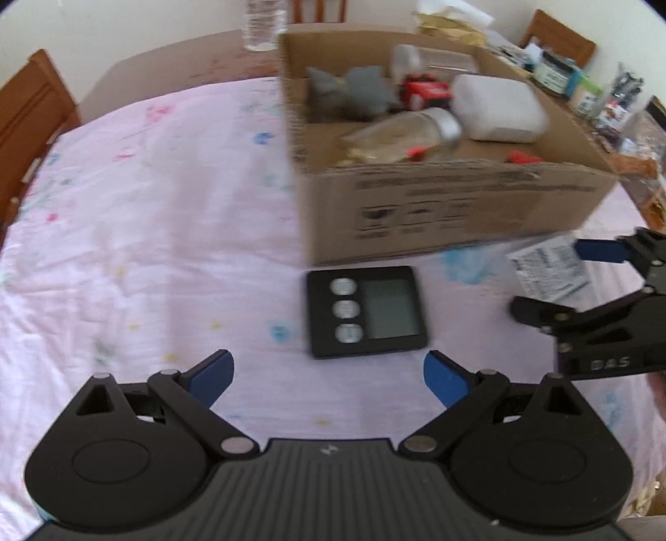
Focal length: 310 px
Estimate depth: the surface at <255, 218>. (Unit: cm) Tell me briefly. 20.5cm from the camera.
Estimate depth: the surface at <303, 453>. (Unit: cm) Tell me briefly. 5.6cm from the camera.
Estimate depth: the surface at <483, 224>. (Unit: cm) Tell me briefly. 18.0cm from the camera.
Estimate depth: the surface at <400, 384>. (Unit: cm) Tell me briefly. 15.6cm from the camera.
